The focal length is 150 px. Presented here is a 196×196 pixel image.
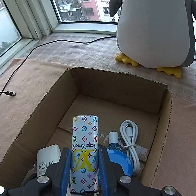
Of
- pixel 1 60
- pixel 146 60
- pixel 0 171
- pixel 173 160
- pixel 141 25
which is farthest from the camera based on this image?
pixel 1 60

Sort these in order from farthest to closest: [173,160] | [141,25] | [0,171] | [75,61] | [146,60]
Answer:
[75,61], [146,60], [141,25], [173,160], [0,171]

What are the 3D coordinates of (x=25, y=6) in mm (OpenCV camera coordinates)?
(-241, -334, 399)

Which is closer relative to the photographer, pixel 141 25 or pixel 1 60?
pixel 141 25

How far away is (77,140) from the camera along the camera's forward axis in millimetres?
115

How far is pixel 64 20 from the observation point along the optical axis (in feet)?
1.63

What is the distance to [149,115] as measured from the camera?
8.85 inches

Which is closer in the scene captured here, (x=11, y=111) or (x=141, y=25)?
(x=141, y=25)

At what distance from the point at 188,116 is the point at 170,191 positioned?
0.19 metres

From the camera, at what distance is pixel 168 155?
0.18m

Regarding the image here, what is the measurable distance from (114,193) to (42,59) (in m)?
0.41

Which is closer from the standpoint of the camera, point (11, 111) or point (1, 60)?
point (11, 111)

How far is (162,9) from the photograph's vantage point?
0.20 metres

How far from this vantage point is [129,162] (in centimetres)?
15.6

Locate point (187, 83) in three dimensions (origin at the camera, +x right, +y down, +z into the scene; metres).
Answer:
(0.189, -0.036, 0.266)

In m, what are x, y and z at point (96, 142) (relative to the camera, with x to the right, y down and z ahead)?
(-0.001, 0.036, 0.115)

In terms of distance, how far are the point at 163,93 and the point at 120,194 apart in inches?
6.13

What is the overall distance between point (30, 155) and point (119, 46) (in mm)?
283

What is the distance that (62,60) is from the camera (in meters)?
0.38

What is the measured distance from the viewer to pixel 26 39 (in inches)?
19.47

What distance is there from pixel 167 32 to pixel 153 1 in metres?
0.06

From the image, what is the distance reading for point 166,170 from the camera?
6.76 inches

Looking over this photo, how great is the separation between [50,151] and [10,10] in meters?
0.52
